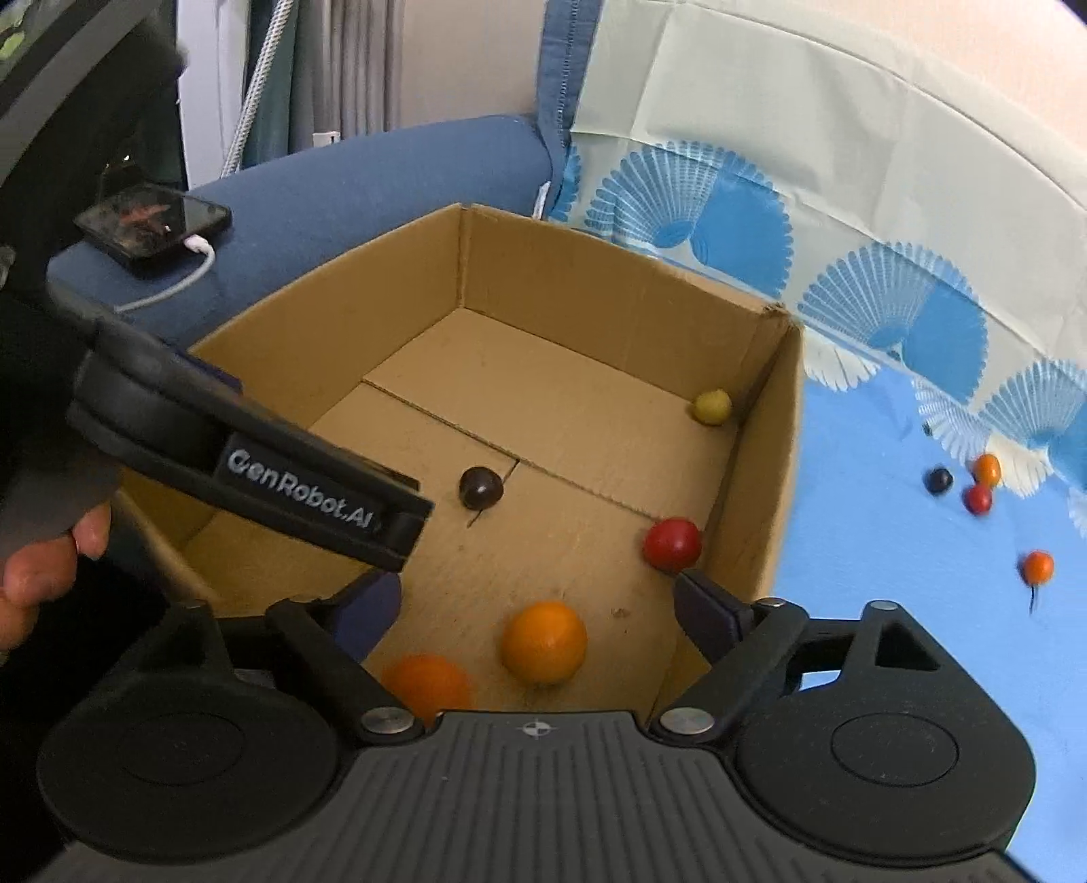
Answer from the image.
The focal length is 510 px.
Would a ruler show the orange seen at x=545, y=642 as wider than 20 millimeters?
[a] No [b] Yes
b
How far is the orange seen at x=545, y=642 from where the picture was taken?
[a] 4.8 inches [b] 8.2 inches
b
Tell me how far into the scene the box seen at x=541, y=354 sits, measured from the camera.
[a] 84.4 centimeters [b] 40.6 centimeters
b
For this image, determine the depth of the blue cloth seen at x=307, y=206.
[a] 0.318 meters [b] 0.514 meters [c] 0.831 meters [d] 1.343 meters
a
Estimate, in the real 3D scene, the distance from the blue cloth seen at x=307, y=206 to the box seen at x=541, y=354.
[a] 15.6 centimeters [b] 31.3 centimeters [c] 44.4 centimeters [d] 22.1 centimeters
d
